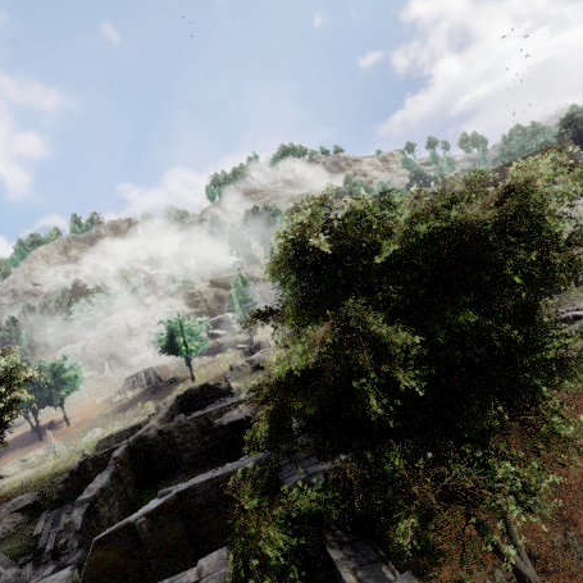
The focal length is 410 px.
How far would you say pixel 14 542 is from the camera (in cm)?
1992

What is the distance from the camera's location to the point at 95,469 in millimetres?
21996

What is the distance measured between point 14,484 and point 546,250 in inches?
1367

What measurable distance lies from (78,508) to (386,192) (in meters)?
17.6

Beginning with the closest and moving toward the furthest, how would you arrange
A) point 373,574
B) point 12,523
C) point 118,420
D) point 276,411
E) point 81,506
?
1. point 373,574
2. point 276,411
3. point 81,506
4. point 12,523
5. point 118,420

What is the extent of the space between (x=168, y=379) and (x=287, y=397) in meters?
52.4

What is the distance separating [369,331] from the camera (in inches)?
257

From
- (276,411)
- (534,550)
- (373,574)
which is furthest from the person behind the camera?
(534,550)

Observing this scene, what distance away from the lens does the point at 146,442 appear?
72.3 feet

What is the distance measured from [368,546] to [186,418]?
57.4ft

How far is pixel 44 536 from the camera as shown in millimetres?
19259

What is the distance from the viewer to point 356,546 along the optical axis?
22.0ft

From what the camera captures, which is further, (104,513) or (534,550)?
(104,513)

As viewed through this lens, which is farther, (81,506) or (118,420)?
(118,420)

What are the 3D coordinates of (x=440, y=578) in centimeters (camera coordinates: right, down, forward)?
(375, 738, 1150)

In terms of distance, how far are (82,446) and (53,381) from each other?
70.1 ft

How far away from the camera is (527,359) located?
8312 millimetres

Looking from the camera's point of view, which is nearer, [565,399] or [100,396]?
[565,399]

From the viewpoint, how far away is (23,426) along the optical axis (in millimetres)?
66708

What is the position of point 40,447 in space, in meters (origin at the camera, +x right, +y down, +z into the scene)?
(-31.30, 19.25, 49.69)

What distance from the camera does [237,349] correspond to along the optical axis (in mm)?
59895

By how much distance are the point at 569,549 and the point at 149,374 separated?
54728 millimetres

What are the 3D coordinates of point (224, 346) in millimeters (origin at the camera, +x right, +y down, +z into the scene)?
(-10799, 8483, 64063)
